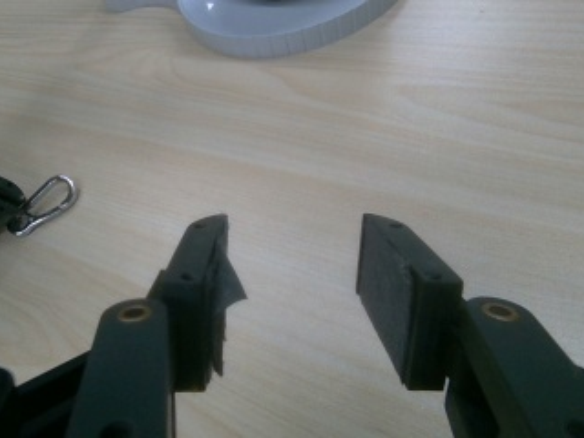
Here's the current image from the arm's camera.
Measured from the camera, the carabiner at (44, 207) is 22.7 cm away.
How much farther the surface at (86, 165) is than the surface at (387, 143) from the camera: 3.6 cm.
The depth of the surface at (61, 99) is 27.6 cm.
